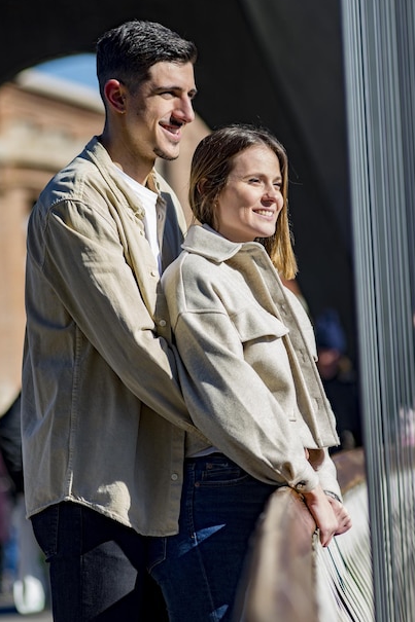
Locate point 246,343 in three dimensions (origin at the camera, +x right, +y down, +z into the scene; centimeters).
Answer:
(8, 7, 469)

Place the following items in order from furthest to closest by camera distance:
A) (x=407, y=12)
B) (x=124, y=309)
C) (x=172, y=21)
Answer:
(x=172, y=21)
(x=124, y=309)
(x=407, y=12)

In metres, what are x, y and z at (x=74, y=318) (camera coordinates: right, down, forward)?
(-0.27, 0.01, 4.76)

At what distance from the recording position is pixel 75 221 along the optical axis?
4.73 metres

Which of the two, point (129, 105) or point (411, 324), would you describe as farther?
point (129, 105)

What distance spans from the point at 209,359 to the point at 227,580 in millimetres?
428

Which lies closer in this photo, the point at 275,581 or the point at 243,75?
the point at 275,581

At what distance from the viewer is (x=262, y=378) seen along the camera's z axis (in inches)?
185

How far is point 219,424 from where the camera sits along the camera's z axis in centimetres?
448

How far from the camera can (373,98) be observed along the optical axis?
4027mm

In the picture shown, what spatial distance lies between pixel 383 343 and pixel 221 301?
0.73 metres

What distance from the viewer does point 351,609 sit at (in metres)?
4.86

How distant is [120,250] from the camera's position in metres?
4.75

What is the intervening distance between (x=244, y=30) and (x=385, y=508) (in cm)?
1185

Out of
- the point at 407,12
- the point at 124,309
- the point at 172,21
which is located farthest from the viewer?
the point at 172,21

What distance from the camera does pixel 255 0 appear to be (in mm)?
16369

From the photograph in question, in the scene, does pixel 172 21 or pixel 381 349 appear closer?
pixel 381 349

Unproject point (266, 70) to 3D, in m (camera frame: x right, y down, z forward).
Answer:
(0.41, -1.66, 16.25)

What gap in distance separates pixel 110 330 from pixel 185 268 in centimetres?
22

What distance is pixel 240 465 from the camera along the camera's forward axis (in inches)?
177

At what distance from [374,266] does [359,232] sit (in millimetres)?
79

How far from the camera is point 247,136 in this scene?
5.03 m

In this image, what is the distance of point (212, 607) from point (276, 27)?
12.9 metres
